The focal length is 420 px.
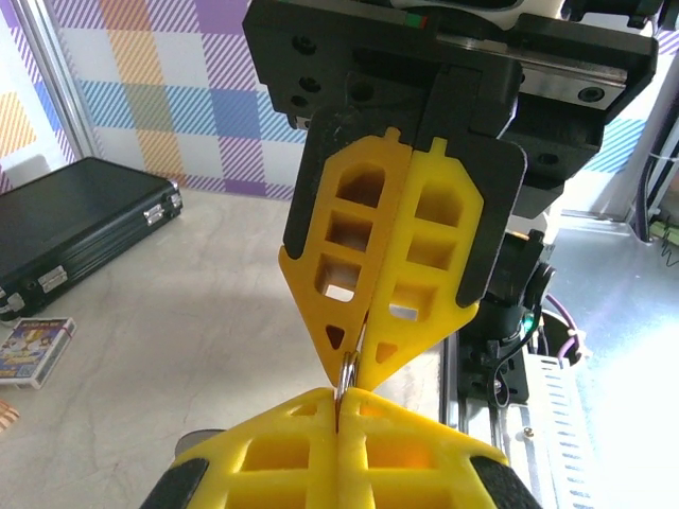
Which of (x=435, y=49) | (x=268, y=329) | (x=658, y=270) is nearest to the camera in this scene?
(x=435, y=49)

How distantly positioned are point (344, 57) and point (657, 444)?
471 mm

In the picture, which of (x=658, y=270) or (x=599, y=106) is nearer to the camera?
(x=599, y=106)

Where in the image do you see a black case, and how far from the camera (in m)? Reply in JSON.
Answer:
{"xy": [74, 228], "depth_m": 0.551}

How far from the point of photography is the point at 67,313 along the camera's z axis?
0.516 m

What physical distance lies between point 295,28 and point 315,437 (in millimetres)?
93

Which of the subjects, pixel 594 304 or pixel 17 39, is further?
pixel 17 39

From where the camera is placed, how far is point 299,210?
10.2cm

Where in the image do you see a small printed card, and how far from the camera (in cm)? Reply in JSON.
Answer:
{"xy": [33, 350], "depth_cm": 44.8}

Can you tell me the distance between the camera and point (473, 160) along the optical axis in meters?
0.096

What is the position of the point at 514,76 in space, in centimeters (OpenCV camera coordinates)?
(4.2, -4.2, 9.6)

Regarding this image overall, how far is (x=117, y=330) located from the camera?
1.624ft

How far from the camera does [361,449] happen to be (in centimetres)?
6.7

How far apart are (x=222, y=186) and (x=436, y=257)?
0.804m

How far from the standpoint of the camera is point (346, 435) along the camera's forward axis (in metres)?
0.070

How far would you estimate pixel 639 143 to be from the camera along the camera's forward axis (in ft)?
2.046

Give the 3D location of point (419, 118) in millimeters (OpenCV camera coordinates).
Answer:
(21, -33, 100)

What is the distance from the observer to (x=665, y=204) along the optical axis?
0.646 metres

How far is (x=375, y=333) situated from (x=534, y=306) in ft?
1.199
